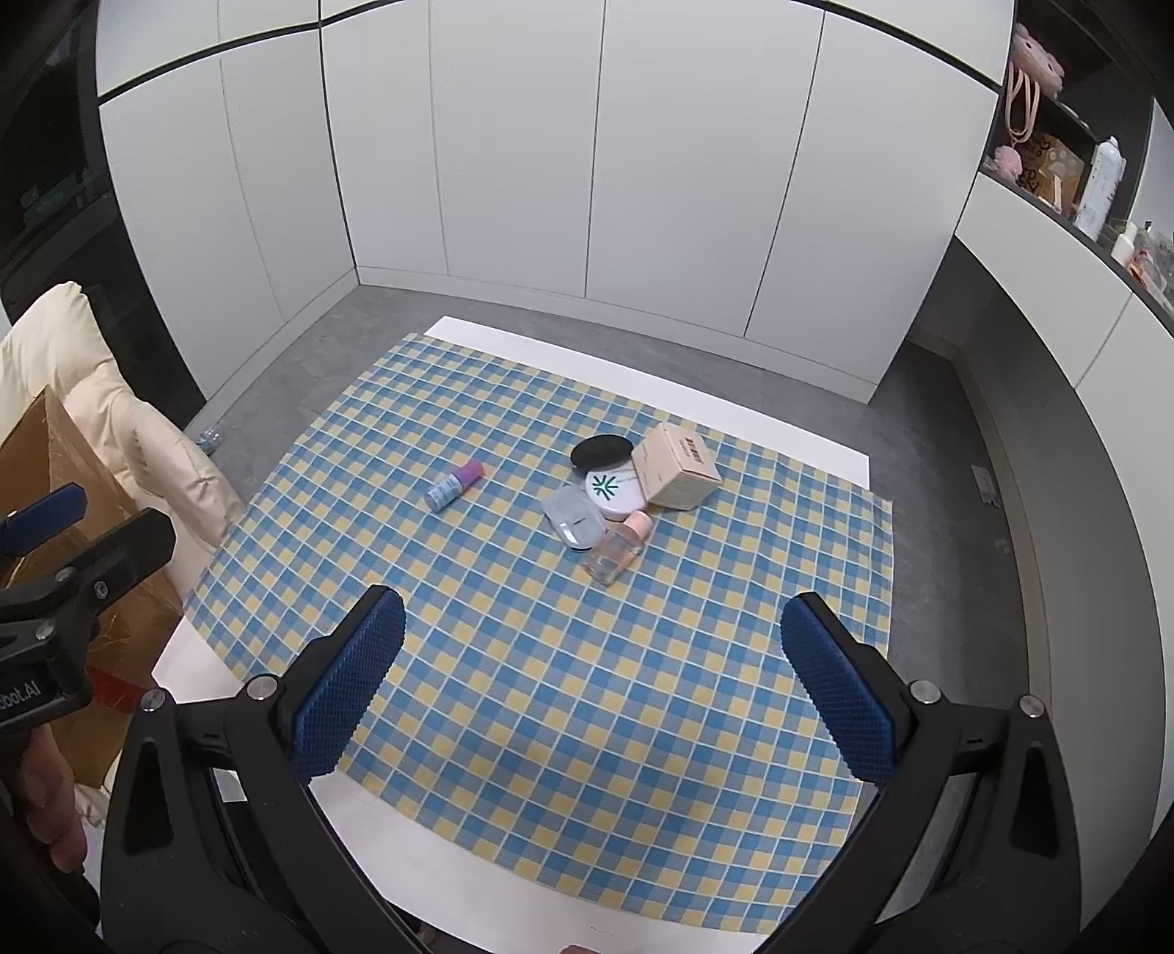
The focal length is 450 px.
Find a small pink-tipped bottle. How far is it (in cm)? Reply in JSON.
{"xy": [621, 544], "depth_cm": 34.0}
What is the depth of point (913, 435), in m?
1.124
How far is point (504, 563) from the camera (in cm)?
34.2
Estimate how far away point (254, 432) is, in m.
0.997
